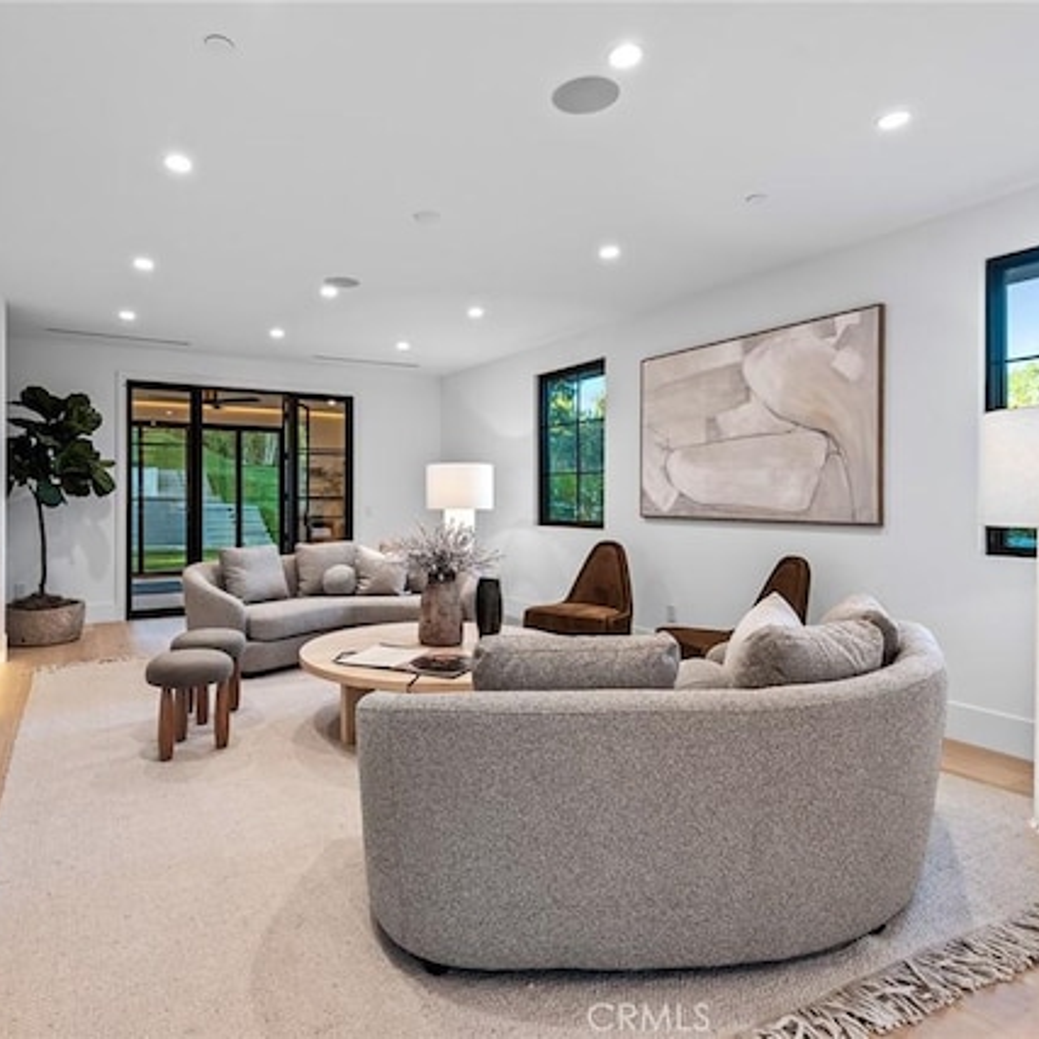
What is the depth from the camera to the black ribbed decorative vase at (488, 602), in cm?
376.0
